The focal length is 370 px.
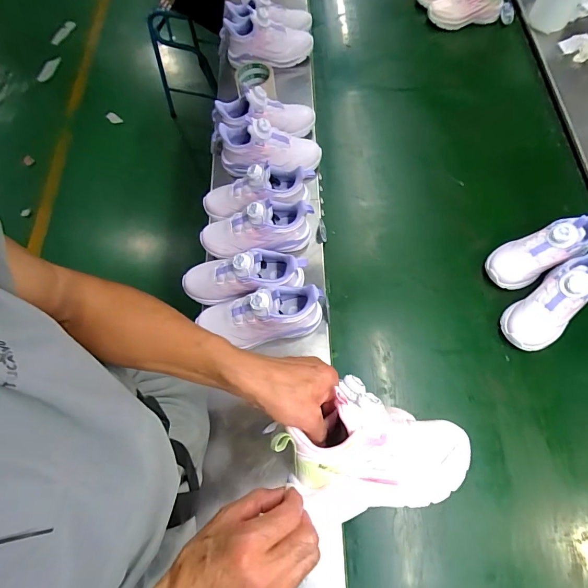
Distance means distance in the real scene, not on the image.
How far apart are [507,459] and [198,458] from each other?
19.42 inches

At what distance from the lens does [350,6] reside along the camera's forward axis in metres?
1.079

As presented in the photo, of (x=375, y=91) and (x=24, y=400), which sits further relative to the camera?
(x=375, y=91)

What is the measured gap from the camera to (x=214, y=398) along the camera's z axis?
0.858 metres

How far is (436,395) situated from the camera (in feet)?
2.140

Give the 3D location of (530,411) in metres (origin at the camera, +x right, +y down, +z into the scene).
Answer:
(0.402, 0.200, 0.626)

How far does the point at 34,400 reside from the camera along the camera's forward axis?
0.770 ft

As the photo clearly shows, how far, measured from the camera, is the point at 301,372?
37.1 cm

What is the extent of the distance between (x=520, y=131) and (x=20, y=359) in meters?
1.021

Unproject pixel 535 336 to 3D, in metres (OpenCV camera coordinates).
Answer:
(0.414, 0.073, 0.630)

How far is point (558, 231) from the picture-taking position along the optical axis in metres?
0.635

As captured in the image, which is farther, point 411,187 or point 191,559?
point 411,187

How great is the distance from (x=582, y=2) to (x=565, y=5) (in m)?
0.053

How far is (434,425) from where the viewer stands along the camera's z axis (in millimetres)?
398

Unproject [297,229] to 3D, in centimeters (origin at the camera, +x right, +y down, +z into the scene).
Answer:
(0.6, -12.3, 70.0)

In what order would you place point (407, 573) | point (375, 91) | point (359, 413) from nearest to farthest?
1. point (359, 413)
2. point (407, 573)
3. point (375, 91)

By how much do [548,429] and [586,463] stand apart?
70 millimetres

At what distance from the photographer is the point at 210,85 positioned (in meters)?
2.316

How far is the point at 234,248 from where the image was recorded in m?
0.711

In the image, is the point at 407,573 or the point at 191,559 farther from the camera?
the point at 407,573

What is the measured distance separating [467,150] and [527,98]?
0.187 m

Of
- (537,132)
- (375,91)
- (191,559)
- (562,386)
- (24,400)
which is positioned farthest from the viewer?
(375,91)

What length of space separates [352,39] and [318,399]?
3.461 feet
